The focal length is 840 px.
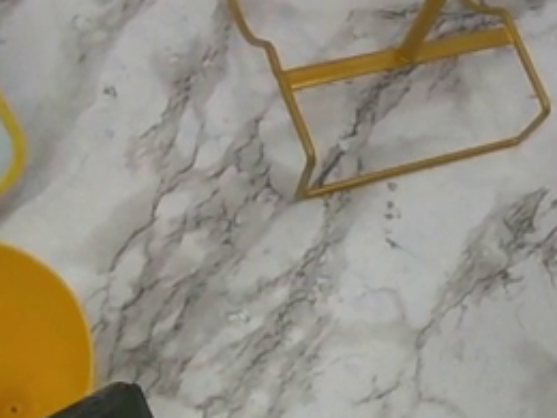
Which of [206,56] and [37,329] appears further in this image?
[206,56]

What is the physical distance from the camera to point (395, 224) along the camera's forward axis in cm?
49.7

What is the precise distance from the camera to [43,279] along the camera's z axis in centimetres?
29.9

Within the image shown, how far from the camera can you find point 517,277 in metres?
0.496

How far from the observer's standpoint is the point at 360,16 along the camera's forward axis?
54.3 centimetres

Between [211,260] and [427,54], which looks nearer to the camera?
[211,260]

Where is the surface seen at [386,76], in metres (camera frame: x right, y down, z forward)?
(0.068, -0.083, 0.532)

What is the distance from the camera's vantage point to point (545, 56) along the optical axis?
0.555m

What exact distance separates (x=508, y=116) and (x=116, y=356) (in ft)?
0.922

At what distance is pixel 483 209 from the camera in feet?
1.668

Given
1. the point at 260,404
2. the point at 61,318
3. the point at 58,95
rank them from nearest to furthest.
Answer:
the point at 61,318
the point at 260,404
the point at 58,95

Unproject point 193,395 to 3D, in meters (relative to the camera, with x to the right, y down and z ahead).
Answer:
(-0.043, 0.098, 0.447)

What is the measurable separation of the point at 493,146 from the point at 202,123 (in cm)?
17.8

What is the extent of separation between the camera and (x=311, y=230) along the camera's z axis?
0.488 meters

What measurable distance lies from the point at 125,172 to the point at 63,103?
51 millimetres

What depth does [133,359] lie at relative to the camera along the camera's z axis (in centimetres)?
45.1

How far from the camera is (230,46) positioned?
523 mm

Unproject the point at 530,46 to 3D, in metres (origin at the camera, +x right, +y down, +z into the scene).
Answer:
(0.168, -0.110, 0.556)

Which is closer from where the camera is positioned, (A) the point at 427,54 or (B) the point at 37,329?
(B) the point at 37,329

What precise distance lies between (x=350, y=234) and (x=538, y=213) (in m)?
0.124

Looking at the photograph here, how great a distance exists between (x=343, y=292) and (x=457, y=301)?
0.224 feet

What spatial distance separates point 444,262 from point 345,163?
83 millimetres

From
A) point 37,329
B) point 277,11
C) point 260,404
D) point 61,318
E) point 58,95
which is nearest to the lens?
point 61,318
